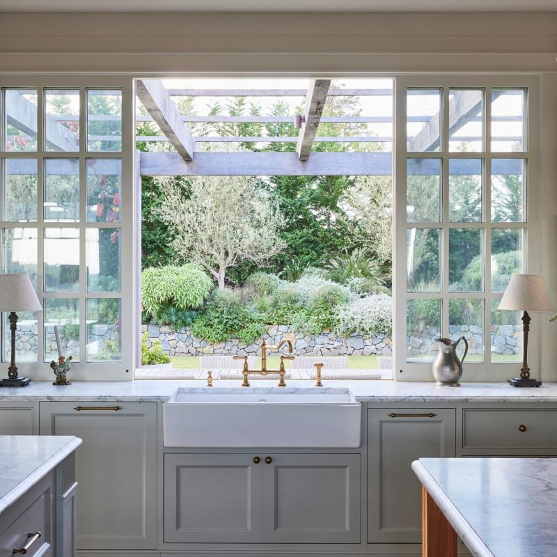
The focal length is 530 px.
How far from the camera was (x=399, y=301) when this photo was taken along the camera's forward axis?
9.75 feet

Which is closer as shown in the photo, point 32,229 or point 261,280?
point 32,229

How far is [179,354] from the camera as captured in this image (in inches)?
309

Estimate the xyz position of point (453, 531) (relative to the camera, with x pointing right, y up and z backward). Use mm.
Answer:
(509, -736, -1548)

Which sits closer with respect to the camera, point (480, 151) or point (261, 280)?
point (480, 151)

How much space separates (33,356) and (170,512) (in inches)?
46.0

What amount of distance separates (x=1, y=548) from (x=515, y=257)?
2747 millimetres

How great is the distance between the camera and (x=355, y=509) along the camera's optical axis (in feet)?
8.44

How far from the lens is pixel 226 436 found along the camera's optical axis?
2525 millimetres

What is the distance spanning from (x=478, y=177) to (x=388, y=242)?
16.5 feet

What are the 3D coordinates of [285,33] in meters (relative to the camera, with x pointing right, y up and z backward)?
(0.04, 1.35, -2.93)

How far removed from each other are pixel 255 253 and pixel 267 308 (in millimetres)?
855

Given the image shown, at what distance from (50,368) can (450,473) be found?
7.47 feet

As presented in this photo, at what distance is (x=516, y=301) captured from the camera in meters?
2.73

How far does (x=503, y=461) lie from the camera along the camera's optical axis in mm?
1618

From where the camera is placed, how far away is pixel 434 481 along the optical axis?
143 cm

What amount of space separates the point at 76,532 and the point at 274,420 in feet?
3.68

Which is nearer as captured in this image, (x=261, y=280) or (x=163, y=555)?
(x=163, y=555)

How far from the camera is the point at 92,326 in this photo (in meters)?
2.97

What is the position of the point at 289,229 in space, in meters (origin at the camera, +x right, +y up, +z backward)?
(0.18, 0.76, -8.21)

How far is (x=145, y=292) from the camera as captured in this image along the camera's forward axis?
7754 millimetres
